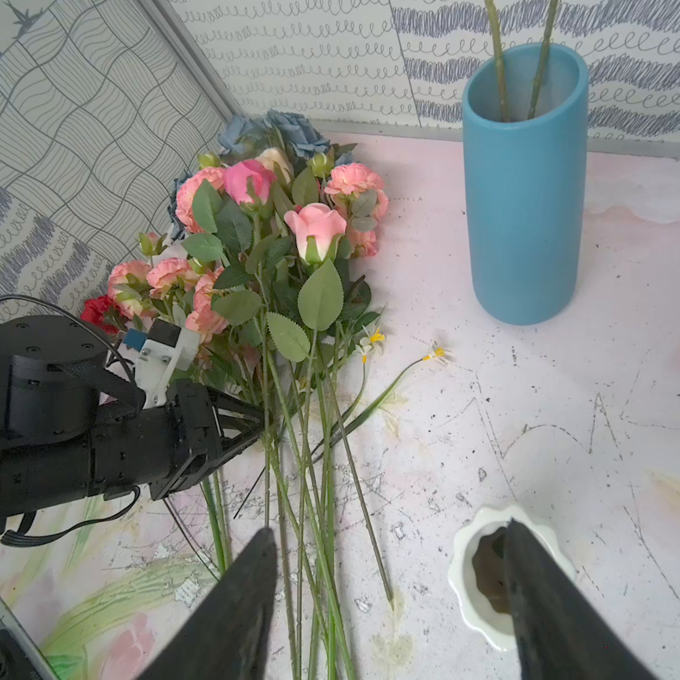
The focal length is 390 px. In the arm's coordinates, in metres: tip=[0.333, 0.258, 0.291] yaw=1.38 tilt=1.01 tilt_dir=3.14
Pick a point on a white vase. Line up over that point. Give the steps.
White vase: pixel (460, 562)
Where the gripper would land: (449, 555)
Error right in the picture ≈ 0.004 m
Error up in the picture ≈ -0.002 m
Picture right, in the arm's axes = (cos(yaw), sin(yaw)) = (cos(1.38), sin(1.38)) = (0.190, 0.982)
Picture up, in the arm's axes = (-sin(yaw), cos(yaw)) = (-0.982, 0.190)
Move = error right × picture right + error up × picture up = 0.004 × (0.190, 0.982) + (-0.002) × (-0.982, 0.190) = (0.003, 0.004) m
Goal = tip + move = (0.333, 0.258) + (0.003, 0.004) = (0.336, 0.262) m
Distance to move = √(0.003² + 0.004²) = 0.005 m
Lined up already (within 0.02 m)? 0.005 < 0.02, so yes
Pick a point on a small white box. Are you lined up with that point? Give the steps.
Small white box: pixel (163, 352)
Where the gripper would land: (449, 555)
Error right in the picture ≈ -0.262 m
Error up in the picture ≈ 0.154 m
Picture right, in the arm's axes = (cos(yaw), sin(yaw)) = (cos(1.38), sin(1.38)) = (0.190, 0.982)
Picture up, in the arm's axes = (-sin(yaw), cos(yaw)) = (-0.982, 0.190)
Move = error right × picture right + error up × picture up = -0.262 × (0.190, 0.982) + 0.154 × (-0.982, 0.190) = (-0.201, -0.228) m
Goal = tip + move = (0.333, 0.258) + (-0.201, -0.228) = (0.132, 0.030) m
Distance to move = √((-0.201)² + (-0.228)²) = 0.304 m
Lined up (within 0.02 m)? 0.304 ≥ 0.02, so no
